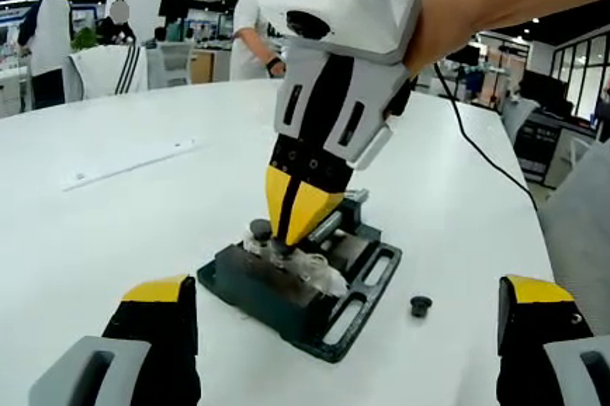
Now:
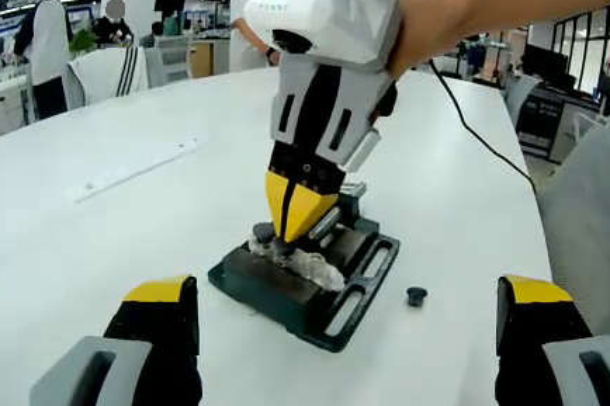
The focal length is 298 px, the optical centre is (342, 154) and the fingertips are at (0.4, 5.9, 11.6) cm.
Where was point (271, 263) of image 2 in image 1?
[268, 263]
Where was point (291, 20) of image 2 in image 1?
[310, 0]
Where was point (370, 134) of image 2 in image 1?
[383, 129]
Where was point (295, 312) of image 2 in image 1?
[293, 316]
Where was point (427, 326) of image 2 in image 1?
[430, 336]
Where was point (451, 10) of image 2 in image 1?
[466, 5]
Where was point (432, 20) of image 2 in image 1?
[448, 15]
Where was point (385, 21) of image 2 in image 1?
[407, 10]
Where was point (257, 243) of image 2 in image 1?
[254, 241]
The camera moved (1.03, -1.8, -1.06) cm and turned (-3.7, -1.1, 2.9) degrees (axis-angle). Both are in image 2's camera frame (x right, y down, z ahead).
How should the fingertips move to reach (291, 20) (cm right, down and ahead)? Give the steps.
In image 1: (310, 0)
Lens distortion: too large to triangulate
Estimated depth: about 12.9 cm
Right of the camera: about -2.4 cm
Down from the camera: about -6.3 cm
From the fingertips = (right, down, depth) - fingertips = (-2.4, -6.3, 12.9) - (0.4, 5.9, 11.6) = (-2.8, -12.2, 1.3) cm
Between the fingers? no
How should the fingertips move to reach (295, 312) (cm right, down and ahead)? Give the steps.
In image 1: (293, 316)
Lens distortion: too large to triangulate
Estimated depth: about 19.6 cm
Right of the camera: about -3.5 cm
Down from the camera: about 11.7 cm
From the fingertips = (right, down, depth) - fingertips = (-3.5, 11.7, 19.6) - (0.4, 5.9, 11.6) = (-3.9, 5.8, 8.0) cm
Between the fingers? no
